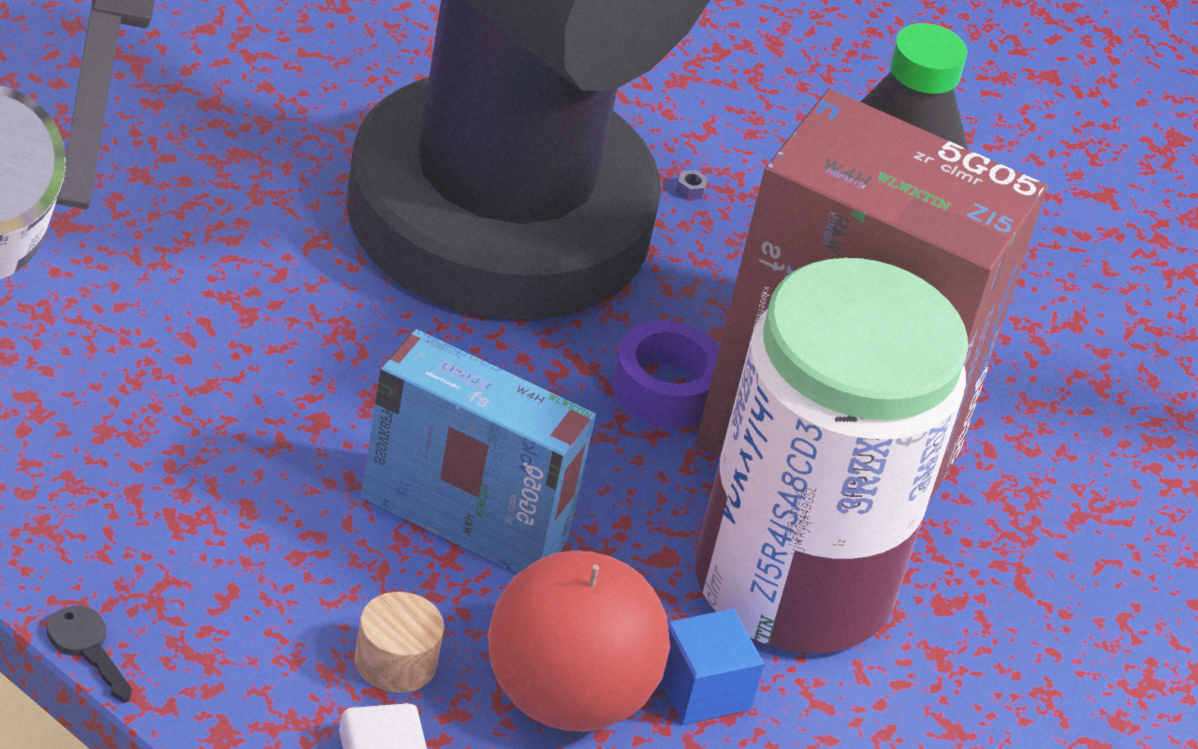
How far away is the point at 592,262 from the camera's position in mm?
1451

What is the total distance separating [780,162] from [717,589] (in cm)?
17.6

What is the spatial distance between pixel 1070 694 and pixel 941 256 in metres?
0.196

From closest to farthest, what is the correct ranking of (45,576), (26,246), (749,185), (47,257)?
(26,246) < (45,576) < (47,257) < (749,185)

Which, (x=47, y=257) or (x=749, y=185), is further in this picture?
(x=749, y=185)

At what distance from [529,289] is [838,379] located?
238mm

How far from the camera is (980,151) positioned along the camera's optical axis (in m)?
1.601

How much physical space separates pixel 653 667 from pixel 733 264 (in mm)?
296

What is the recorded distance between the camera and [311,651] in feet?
4.286

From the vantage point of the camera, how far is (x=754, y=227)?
4.382ft

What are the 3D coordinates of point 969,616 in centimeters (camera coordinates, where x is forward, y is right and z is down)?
(137.6, 15.5, 10.1)

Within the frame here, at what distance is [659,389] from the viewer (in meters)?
1.418

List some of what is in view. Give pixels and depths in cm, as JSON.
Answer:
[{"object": "nut", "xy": [695, 183], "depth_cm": 154.8}, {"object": "jar", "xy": [831, 453], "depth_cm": 126.1}]

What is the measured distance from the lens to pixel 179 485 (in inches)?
53.52

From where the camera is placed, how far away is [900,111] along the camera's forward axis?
1.373 metres

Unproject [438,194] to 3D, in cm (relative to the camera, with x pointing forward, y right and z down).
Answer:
(146.2, -7.1, -8.0)

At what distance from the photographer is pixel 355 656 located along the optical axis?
1.305m

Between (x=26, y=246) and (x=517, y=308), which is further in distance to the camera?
(x=517, y=308)
